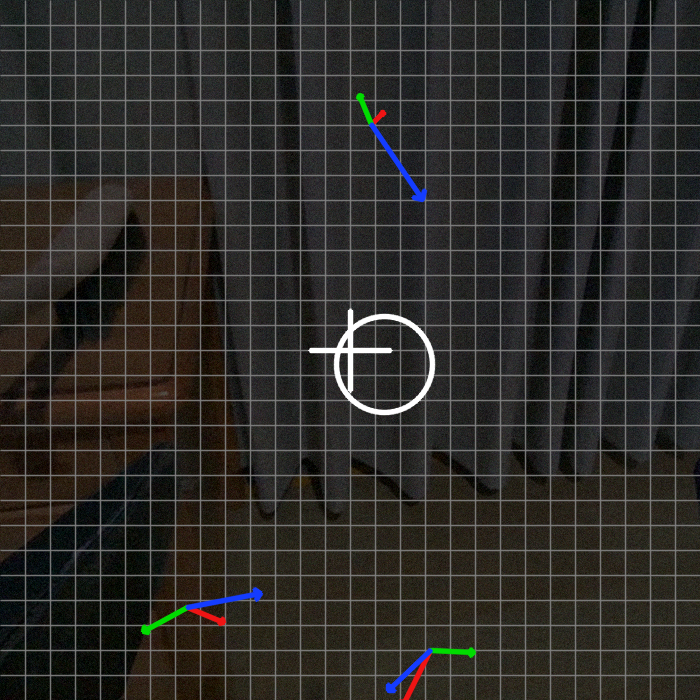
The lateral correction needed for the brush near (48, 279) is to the left.
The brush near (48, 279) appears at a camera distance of 0.382 metres.
